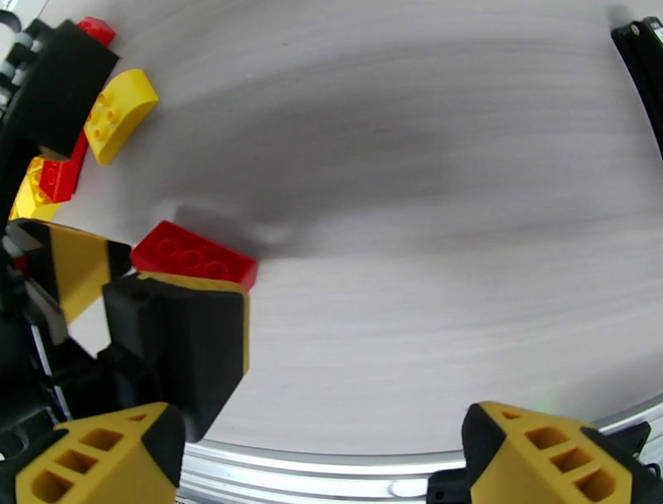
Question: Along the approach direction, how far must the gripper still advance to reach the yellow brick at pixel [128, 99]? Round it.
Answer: 5 in

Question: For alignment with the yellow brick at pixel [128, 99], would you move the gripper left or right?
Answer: Left

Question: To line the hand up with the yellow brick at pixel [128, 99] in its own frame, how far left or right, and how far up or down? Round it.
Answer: Left by 5 in, up by 4 in

